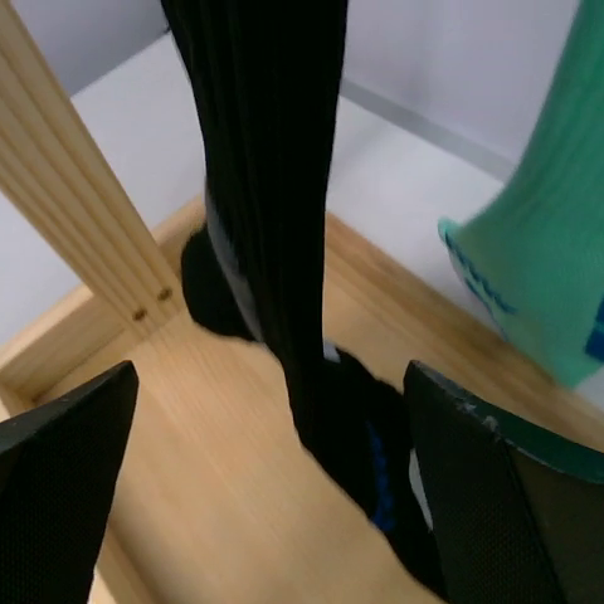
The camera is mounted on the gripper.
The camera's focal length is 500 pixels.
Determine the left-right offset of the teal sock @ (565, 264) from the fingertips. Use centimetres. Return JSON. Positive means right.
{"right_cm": 10.2}

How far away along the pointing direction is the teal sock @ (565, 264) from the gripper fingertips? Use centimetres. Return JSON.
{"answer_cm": 3.8}

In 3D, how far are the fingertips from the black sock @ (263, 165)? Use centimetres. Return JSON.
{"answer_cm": 8.3}

